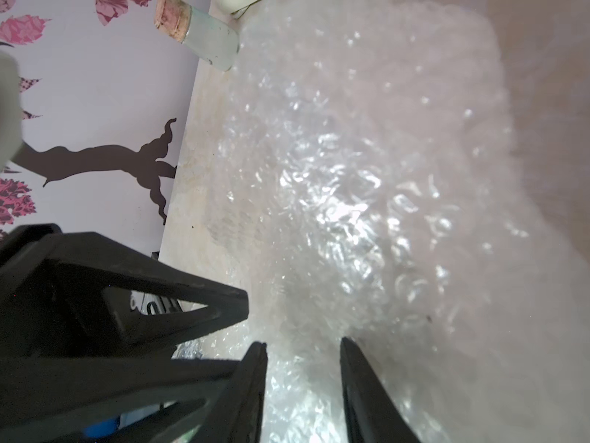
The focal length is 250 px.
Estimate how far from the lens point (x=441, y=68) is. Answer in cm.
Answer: 16.6 cm
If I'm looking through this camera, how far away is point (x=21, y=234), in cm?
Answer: 11.4 cm
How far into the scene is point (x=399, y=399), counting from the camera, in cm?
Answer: 17.1 cm
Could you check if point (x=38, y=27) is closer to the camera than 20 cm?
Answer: No
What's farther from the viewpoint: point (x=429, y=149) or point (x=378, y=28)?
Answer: Point (x=378, y=28)
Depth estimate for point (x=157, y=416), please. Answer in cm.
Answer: 9.9 cm
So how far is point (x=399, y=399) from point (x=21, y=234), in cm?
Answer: 22.9 cm
